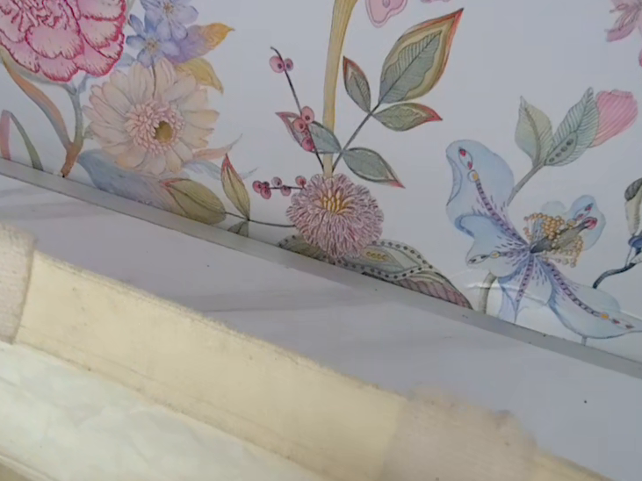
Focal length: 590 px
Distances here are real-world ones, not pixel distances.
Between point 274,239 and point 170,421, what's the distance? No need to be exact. 0.43 meters.
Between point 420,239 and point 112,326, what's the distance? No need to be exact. 0.42 meters.
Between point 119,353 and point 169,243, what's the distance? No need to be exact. 0.40 meters.
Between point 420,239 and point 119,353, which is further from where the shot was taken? Point 420,239.
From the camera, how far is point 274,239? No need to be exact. 0.59 meters.
